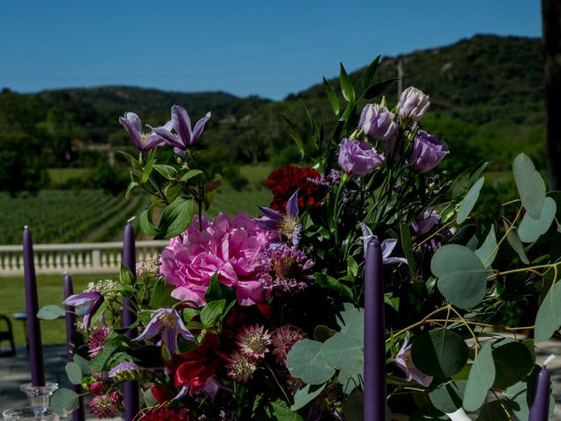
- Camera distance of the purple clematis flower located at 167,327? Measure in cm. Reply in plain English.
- From where the picture was taken, the purple clematis flower located at 167,327 is about 119.2 cm away.
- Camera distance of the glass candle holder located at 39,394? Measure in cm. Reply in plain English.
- From where the picture was taken, the glass candle holder located at 39,394 is about 142.3 cm away.
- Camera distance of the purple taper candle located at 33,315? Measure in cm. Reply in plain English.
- From where the picture was taken, the purple taper candle located at 33,315 is about 142.6 cm away.
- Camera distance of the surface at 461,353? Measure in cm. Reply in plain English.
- From where the picture was taken, the surface at 461,353 is about 108.4 cm away.
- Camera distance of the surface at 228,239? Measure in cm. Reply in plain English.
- From where the picture was taken, the surface at 228,239 is about 128.9 cm away.
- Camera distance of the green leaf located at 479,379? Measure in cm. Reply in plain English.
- From where the picture was taken, the green leaf located at 479,379 is about 103.5 cm away.
